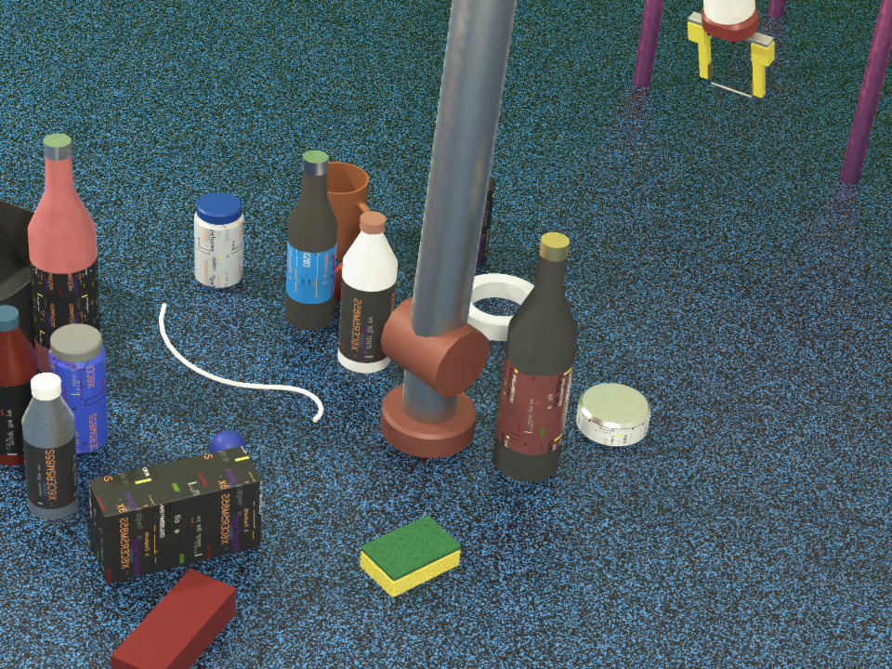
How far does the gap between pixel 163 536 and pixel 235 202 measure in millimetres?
553

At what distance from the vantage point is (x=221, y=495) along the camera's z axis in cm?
189.4

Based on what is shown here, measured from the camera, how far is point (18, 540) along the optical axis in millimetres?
1940

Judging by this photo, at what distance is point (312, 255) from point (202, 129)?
0.522 m

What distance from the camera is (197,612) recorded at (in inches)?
71.79

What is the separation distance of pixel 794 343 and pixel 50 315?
92.5 centimetres

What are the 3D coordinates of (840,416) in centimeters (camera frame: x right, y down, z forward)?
(47.6, 9.9, 222.4)

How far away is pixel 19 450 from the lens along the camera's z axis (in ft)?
6.645

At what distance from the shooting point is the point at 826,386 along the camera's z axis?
2.271 metres

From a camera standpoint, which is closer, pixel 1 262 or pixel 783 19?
pixel 1 262

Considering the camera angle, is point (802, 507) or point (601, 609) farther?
point (802, 507)

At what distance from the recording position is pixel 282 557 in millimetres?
1951

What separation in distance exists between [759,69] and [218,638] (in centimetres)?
92.9

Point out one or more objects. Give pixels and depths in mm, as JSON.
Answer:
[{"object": "box", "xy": [175, 514], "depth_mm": 1881}, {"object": "bottle", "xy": [61, 253], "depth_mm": 2063}]

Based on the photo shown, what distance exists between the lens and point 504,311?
2.348m

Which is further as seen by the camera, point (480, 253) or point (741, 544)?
point (480, 253)

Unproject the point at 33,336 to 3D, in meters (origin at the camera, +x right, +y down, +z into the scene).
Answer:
(-0.494, 0.003, 2.213)

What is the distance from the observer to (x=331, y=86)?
2793mm
